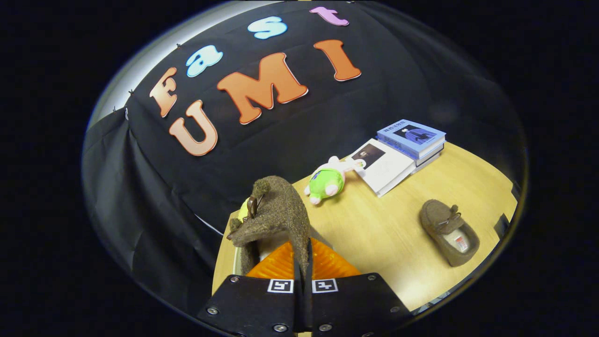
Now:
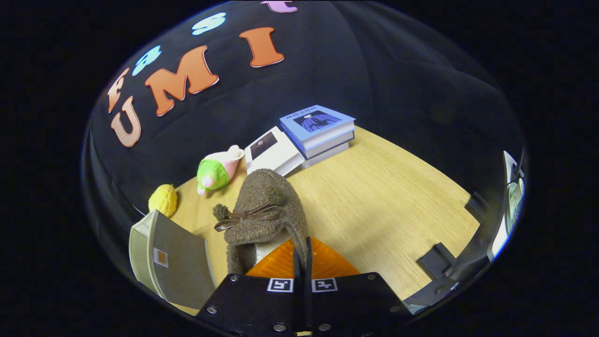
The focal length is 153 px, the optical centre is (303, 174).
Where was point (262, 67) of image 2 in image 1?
[345, 81]
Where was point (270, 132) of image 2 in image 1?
[368, 143]
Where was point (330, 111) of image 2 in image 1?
[420, 126]
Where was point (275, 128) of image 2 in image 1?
[372, 140]
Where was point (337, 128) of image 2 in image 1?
[436, 140]
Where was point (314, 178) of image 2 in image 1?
[424, 181]
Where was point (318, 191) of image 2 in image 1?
[432, 191]
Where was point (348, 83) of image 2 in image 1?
[413, 96]
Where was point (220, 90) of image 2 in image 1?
[310, 101]
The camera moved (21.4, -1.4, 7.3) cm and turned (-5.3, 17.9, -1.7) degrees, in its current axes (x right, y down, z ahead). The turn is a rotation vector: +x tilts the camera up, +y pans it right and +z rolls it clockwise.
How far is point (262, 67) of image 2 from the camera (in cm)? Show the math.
Match in image 1: (345, 81)
Lens distortion: too large to triangulate
Estimated depth ≈ 49.7 cm
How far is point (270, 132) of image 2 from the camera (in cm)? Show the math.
Match in image 1: (368, 143)
Lens distortion: too large to triangulate
Estimated depth ≈ 55.2 cm
